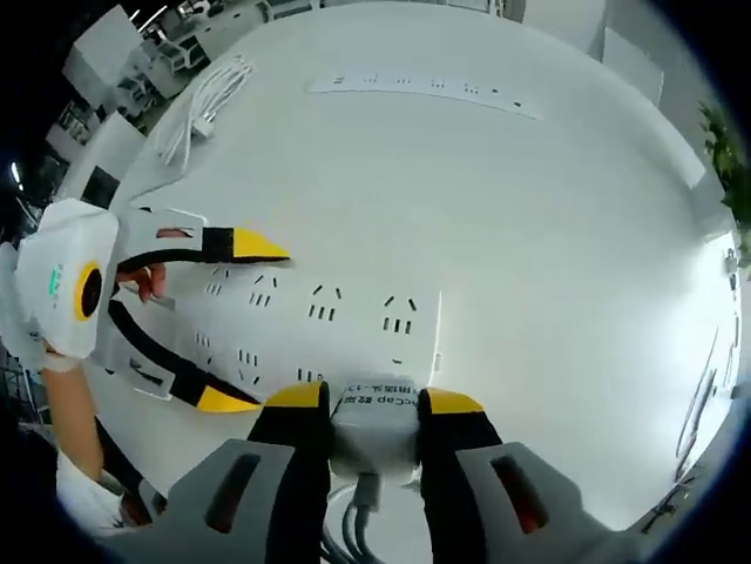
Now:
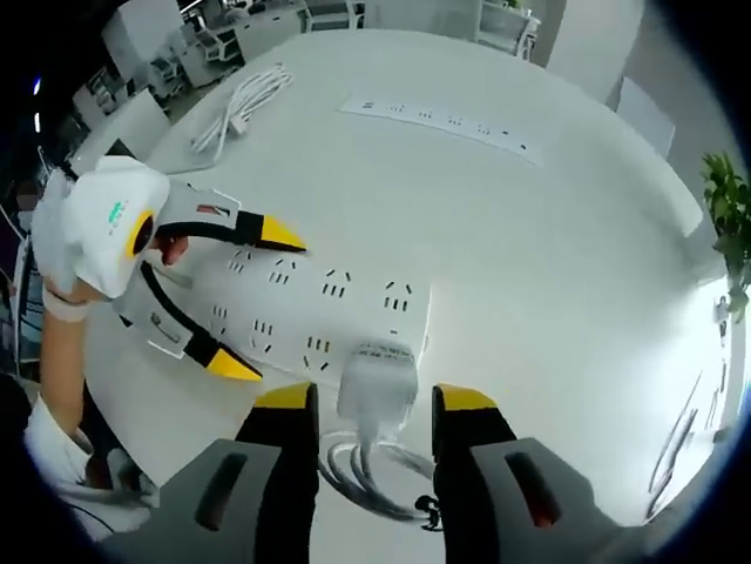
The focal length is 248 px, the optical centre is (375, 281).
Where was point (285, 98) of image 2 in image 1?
[251, 90]
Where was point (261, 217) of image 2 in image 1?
[230, 231]
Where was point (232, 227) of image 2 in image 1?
[199, 248]
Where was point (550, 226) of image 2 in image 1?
[560, 188]
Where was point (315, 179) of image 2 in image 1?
[290, 169]
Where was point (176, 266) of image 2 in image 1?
[159, 291]
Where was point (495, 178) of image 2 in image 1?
[493, 140]
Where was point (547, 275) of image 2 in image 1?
[564, 244]
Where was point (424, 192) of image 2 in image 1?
[415, 165]
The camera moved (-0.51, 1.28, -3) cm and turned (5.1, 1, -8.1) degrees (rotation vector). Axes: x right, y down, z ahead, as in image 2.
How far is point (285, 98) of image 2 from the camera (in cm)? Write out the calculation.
Match in image 1: (251, 90)
Lens distortion: too large to triangulate
Depth by eye ≈ 32.3 cm
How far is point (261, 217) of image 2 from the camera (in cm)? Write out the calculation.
Match in image 1: (230, 231)
Lens distortion: too large to triangulate
Depth by eye ≈ 17.5 cm
